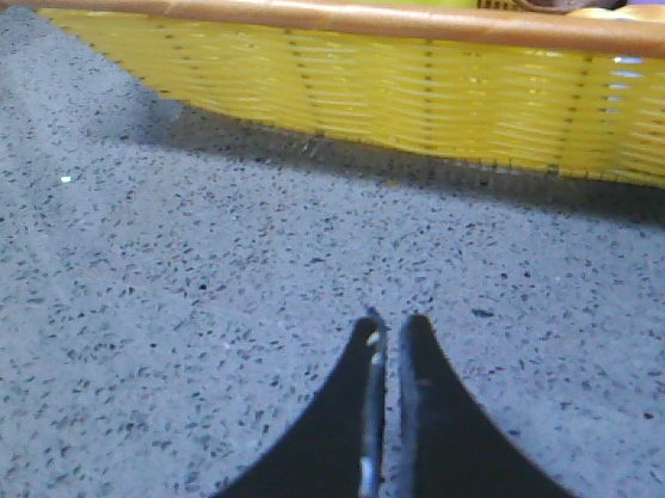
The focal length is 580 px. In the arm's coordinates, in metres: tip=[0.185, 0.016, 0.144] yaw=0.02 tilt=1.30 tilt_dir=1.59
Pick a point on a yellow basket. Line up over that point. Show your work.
Yellow basket: at (638, 103)
Spot straight below the gripper: (392, 462)
Error right in the image ≈ 0.076 m
Error up in the image ≈ 0.080 m
Image right, in the arm's axes = (cos(yaw), sin(yaw)) = (cos(0.02), sin(0.02)) = (1.000, 0.020)
Image up, in the arm's axes = (-sin(yaw), cos(yaw)) = (-0.020, 1.000)
Move = error right × image right + error up × image up = 0.076 × (1.000, 0.020) + 0.080 × (-0.020, 1.000) = (0.074, 0.082) m
Target = tip + move = (0.185, 0.016) + (0.074, 0.082) = (0.259, 0.098) m
Distance to move = √(0.074² + 0.082²) = 0.110 m
Already lined up (within 0.02 m)? 0.110 ≥ 0.02, so no
